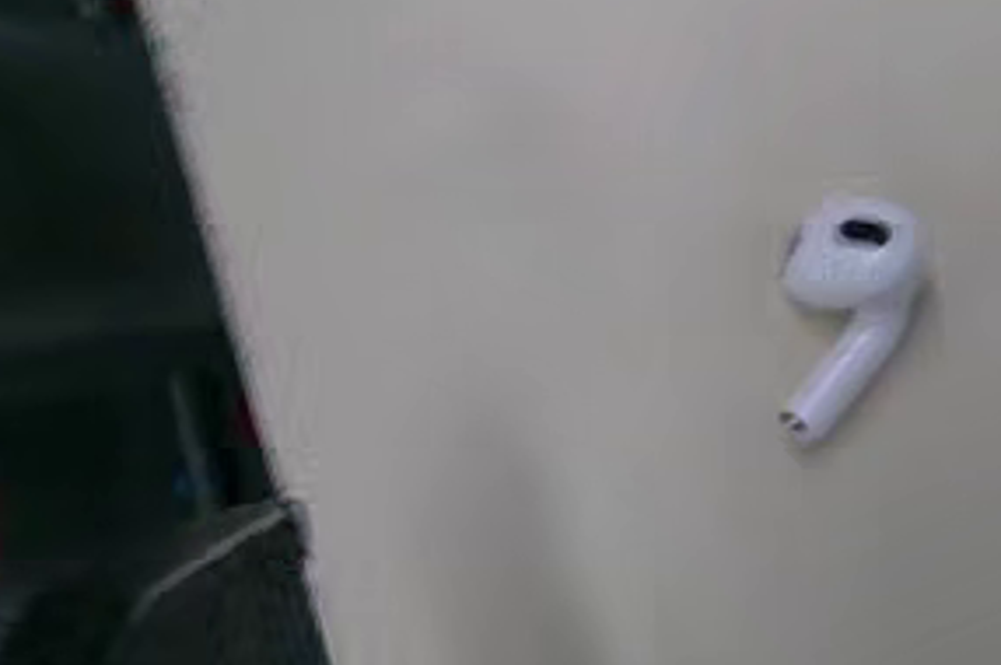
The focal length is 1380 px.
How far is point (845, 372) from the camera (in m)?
0.17
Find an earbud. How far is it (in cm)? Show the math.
Pixel: (859, 250)
Edge pixels: (852, 197), (852, 404)
Size in the image = 404 - 197 = 207 px
Real size ~ 2.6 cm
Distance = focal length * real size / size in the image = 1380 * 2.6 / 207 = 17.3 cm
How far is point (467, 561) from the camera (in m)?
0.18
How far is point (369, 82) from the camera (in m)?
0.18
